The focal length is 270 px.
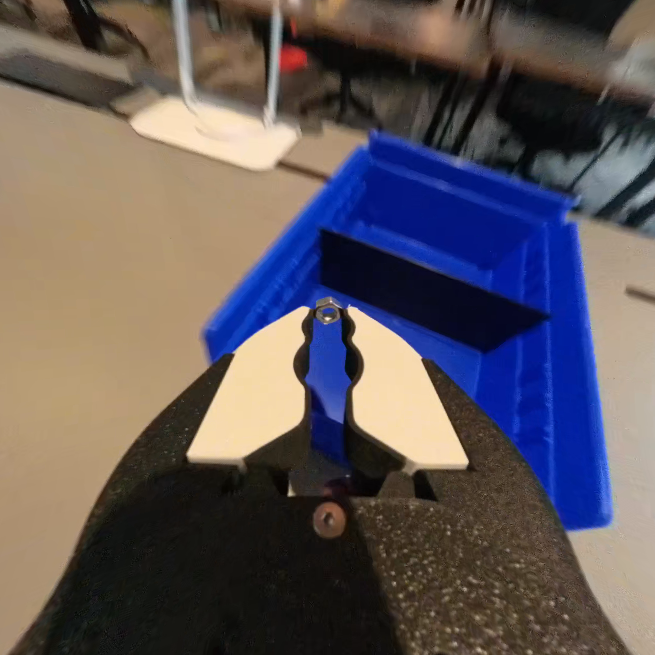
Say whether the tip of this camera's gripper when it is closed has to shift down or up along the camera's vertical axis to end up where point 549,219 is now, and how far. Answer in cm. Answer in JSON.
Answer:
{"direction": "up", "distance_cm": 10.0}

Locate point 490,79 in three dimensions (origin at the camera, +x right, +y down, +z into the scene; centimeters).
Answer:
(82.2, -125.1, 138.7)

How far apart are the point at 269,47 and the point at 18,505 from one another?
2.142 m

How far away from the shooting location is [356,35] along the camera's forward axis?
3.851 feet

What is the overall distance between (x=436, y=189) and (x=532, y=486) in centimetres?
31.6

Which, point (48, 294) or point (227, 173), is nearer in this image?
point (48, 294)

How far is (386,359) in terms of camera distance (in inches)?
3.58

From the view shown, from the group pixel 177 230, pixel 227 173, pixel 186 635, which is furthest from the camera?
pixel 227 173

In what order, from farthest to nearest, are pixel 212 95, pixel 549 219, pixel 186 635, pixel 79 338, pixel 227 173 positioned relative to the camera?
pixel 212 95 → pixel 227 173 → pixel 549 219 → pixel 79 338 → pixel 186 635

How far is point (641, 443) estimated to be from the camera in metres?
0.271

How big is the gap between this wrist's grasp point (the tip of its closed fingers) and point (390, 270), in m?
0.118

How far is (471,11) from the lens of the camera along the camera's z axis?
269.2 centimetres

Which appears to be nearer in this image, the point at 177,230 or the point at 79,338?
the point at 79,338

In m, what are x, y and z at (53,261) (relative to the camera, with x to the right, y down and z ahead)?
(-0.275, -0.067, 0.276)

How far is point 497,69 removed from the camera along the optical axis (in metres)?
1.217

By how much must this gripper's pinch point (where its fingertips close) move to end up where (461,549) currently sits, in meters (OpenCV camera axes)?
(0.022, 0.047, -0.098)

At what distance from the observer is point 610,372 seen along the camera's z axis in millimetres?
316

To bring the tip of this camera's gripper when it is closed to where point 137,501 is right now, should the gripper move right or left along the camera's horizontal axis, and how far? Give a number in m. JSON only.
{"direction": "left", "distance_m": 0.037}

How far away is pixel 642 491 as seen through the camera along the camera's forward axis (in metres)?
0.246

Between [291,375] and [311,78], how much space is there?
3.481 metres

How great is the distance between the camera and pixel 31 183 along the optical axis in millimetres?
329

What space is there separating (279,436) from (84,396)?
0.235m

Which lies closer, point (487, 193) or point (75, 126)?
point (487, 193)

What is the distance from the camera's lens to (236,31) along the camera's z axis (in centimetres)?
302.8

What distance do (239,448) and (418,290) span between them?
0.216 meters

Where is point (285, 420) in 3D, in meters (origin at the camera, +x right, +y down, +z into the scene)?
(-0.011, 0.024, 0.071)

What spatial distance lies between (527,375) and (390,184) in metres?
0.241
